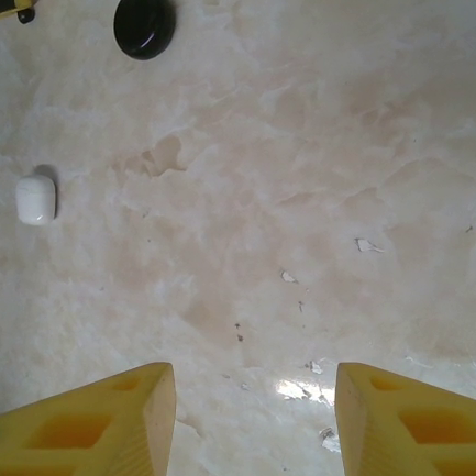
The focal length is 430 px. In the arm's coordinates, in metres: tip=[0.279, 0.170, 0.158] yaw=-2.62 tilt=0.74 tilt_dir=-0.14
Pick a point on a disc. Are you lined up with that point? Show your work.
Disc: pixel (143, 21)
Going straight down, the gripper lands at: (427, 285)
Error right in the picture ≈ -0.178 m
Error up in the picture ≈ 0.166 m
Picture right, in the arm's axes = (cos(yaw), sin(yaw)) = (cos(-2.62), sin(-2.62)) = (-0.867, -0.498)
Picture up, in the arm's axes = (-sin(yaw), cos(yaw)) = (0.498, -0.867)
Move = error right × picture right + error up × picture up = -0.178 × (-0.867, -0.498) + 0.166 × (0.498, -0.867) = (0.237, -0.055) m
New position = tip + move = (0.279, 0.170) + (0.237, -0.055) = (0.516, 0.115) m
Length of the move = √(0.237² + (-0.055)²) = 0.243 m
Lined up (within 0.02 m)? 0.243 ≥ 0.02, so no
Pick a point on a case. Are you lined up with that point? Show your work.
Case: pixel (36, 200)
Going straight down, the gripper lands at: (427, 285)
Error right in the picture ≈ -0.320 m
Error up in the picture ≈ 0.047 m
Picture right, in the arm's axes = (cos(yaw), sin(yaw)) = (cos(-2.62), sin(-2.62)) = (-0.867, -0.498)
Picture up, in the arm's axes = (-sin(yaw), cos(yaw)) = (0.498, -0.867)
Move = error right × picture right + error up × picture up = -0.320 × (-0.867, -0.498) + 0.047 × (0.498, -0.867) = (0.301, 0.119) m
New position = tip + move = (0.279, 0.170) + (0.301, 0.119) = (0.580, 0.289) m
Length of the move = √(0.301² + 0.119²) = 0.324 m
Lined up (within 0.02 m)? 0.324 ≥ 0.02, so no
